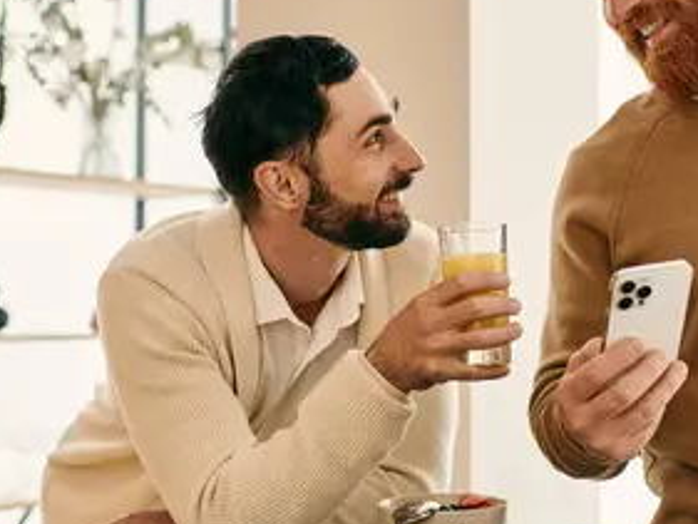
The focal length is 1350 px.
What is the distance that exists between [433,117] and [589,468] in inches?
44.6

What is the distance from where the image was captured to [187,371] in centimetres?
178

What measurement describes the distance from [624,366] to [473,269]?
22cm

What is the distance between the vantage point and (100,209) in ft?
14.5

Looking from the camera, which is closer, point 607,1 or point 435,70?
point 607,1

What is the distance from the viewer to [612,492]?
3095 millimetres

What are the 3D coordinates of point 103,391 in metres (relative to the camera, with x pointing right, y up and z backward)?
(-0.41, -0.21, -2.25)

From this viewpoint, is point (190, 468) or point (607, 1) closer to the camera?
point (190, 468)

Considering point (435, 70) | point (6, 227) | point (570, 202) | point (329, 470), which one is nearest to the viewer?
point (329, 470)

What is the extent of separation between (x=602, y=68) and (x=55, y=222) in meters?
1.92

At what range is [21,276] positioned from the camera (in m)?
4.20

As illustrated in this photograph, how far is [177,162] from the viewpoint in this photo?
14.8 ft

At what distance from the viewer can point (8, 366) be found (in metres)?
4.16

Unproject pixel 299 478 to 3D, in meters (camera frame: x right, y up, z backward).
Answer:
(-0.06, -0.26, -1.64)

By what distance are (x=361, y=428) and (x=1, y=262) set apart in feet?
9.02

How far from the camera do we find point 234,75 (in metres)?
2.15

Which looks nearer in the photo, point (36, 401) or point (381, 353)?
point (381, 353)

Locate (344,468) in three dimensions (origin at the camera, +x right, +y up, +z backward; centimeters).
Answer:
(-1, -25, -164)

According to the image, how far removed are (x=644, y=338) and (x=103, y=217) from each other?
10.3 feet

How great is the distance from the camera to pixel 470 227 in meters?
1.56

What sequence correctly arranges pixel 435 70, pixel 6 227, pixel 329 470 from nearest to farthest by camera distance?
1. pixel 329 470
2. pixel 435 70
3. pixel 6 227

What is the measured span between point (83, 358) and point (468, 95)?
2135 mm

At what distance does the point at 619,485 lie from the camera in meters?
3.09
